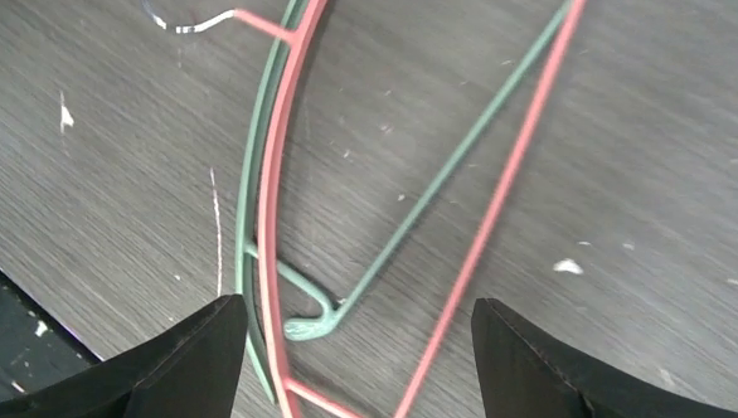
Q1. depth from camera for the spot at 556,147
A1. 0.247 m

Q2. The spot at 74,238 — depth?
A2. 0.304 m

Q3. I'd like the distance from the camera to the spot at 425,229.
A3. 0.260 m

Q4. Depth-wise, the spot at 222,107 or the spot at 593,32: which comes first?
A4. the spot at 593,32

Q5. If you measured straight from the spot at 654,84 to the spot at 425,229 with a ruler, what would you get?
A5. 0.118 m

